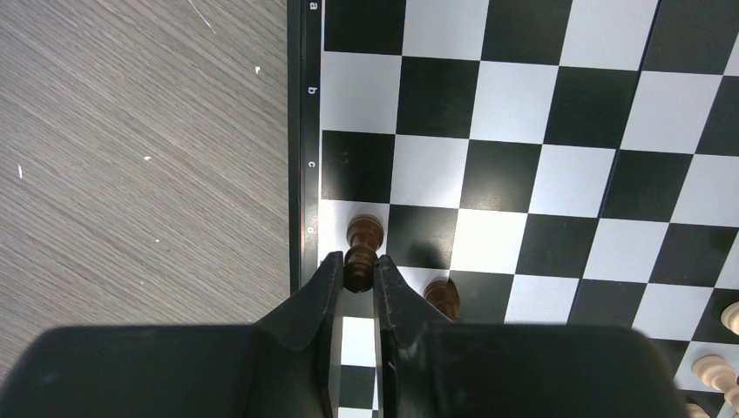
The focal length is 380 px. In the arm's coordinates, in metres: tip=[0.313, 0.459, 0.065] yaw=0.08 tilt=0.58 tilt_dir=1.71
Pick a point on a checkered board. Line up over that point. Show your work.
Checkered board: at (530, 117)
Going straight down, the gripper lands at: (357, 259)
Gap right in the image ~ 0.071 m
Gap up in the image ~ 0.054 m
Image right, in the arm's axes = (cos(yaw), sin(yaw)) = (cos(0.08), sin(0.08)) = (0.997, 0.080)
Image up, in the arm's axes = (-sin(yaw), cos(yaw)) = (-0.080, 0.997)
Move = gap right * image right + gap up * image up = 0.071 * (0.997, 0.080) + 0.054 * (-0.080, 0.997) = (0.066, 0.060) m
Goal = tip + move = (0.313, 0.459) + (0.066, 0.060) = (0.379, 0.519) m
Distance to move = sqrt(0.066**2 + 0.060**2) = 0.089 m
Lined up before moving (within 0.02 m)? 0.089 >= 0.02, so no
